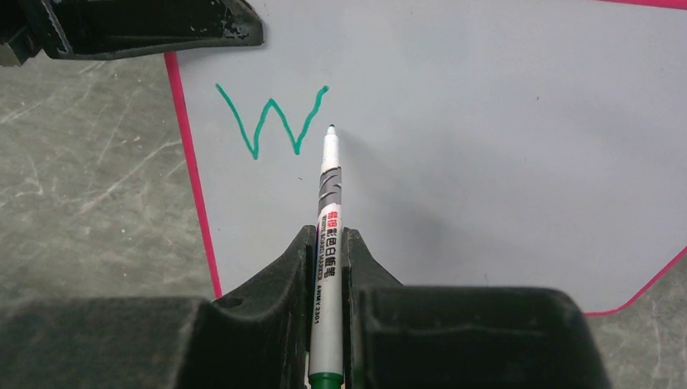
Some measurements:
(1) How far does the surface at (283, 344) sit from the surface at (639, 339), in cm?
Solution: Approximately 50.5 cm.
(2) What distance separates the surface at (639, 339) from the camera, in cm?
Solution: Approximately 40.7 cm.
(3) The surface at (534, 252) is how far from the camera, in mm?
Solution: Approximately 314 mm.
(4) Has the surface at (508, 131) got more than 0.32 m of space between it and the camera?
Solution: No.
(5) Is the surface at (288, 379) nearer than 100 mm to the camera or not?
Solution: Yes.
